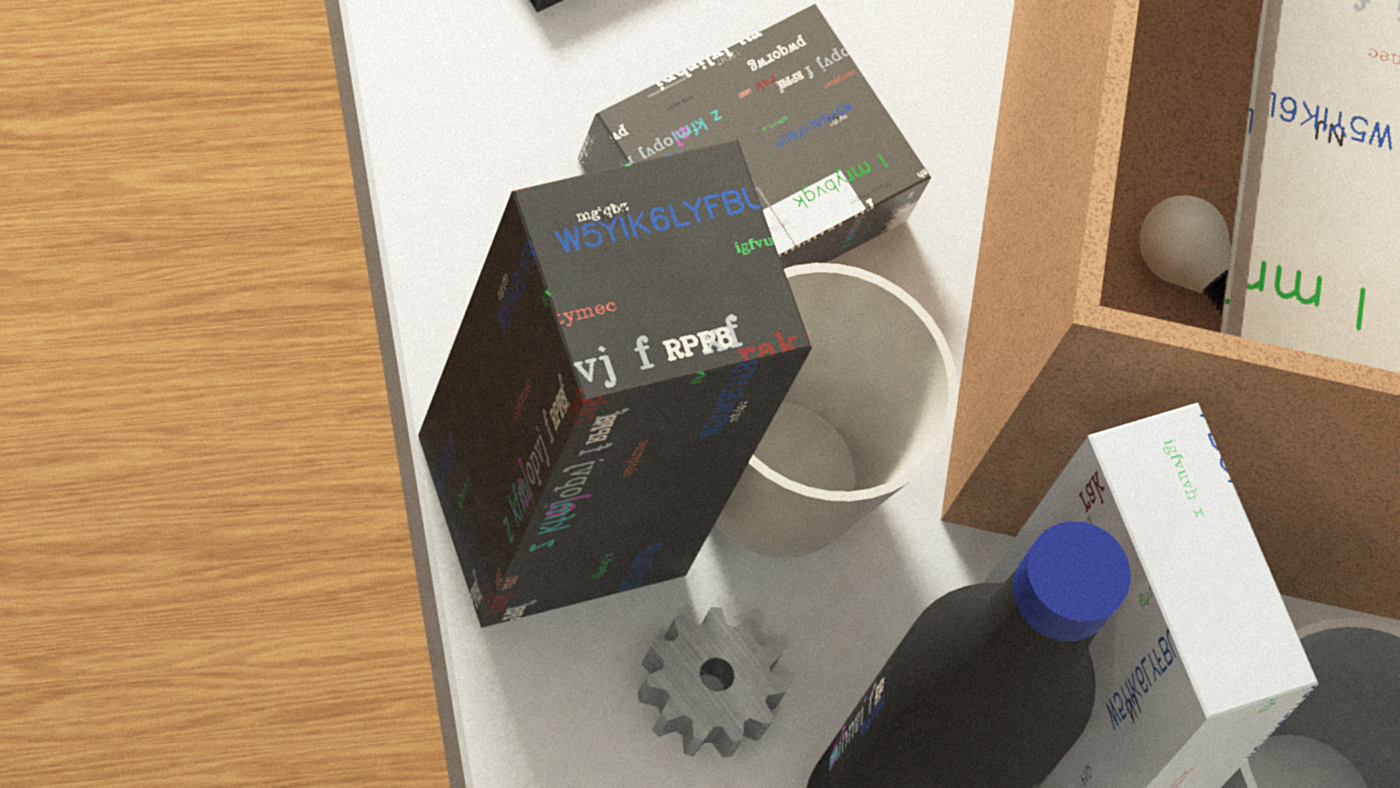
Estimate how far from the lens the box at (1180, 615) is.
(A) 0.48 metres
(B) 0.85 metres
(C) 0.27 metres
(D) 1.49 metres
(D) 1.49 metres
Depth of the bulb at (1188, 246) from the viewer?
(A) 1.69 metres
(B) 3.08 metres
(A) 1.69 metres
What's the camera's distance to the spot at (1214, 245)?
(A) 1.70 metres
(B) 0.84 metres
(A) 1.70 metres
